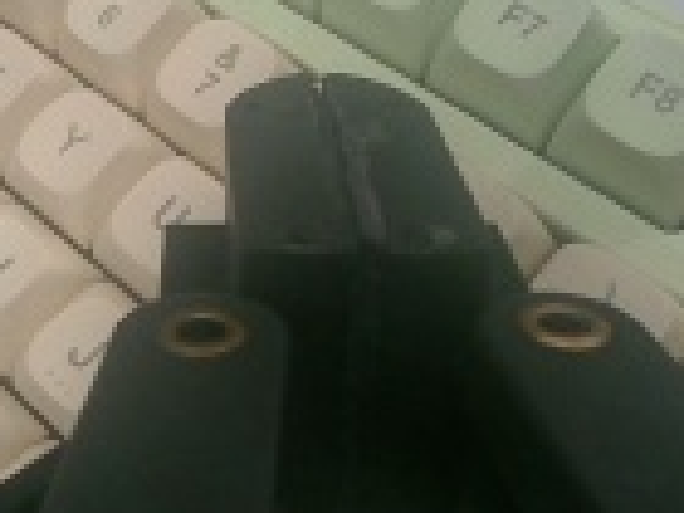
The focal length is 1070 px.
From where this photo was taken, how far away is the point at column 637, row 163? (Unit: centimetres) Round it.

around 13cm

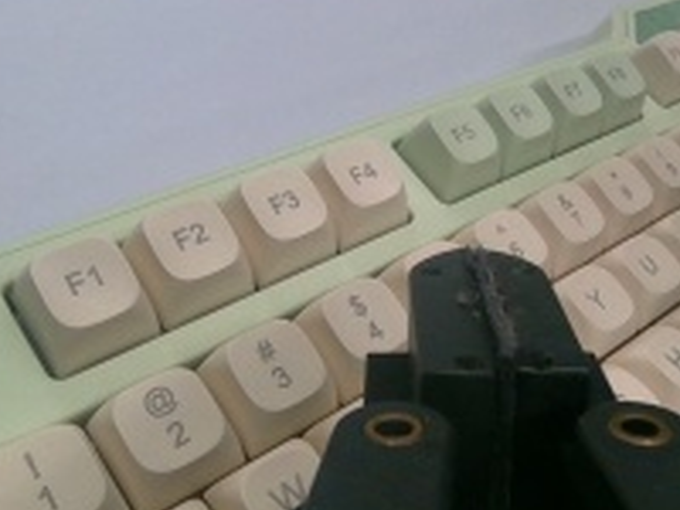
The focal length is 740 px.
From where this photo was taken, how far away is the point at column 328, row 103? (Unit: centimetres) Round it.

around 22cm

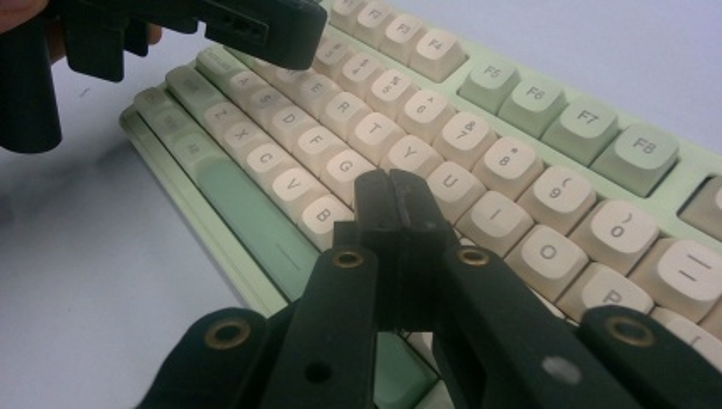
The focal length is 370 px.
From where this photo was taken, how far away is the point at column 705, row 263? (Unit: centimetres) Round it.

around 10cm

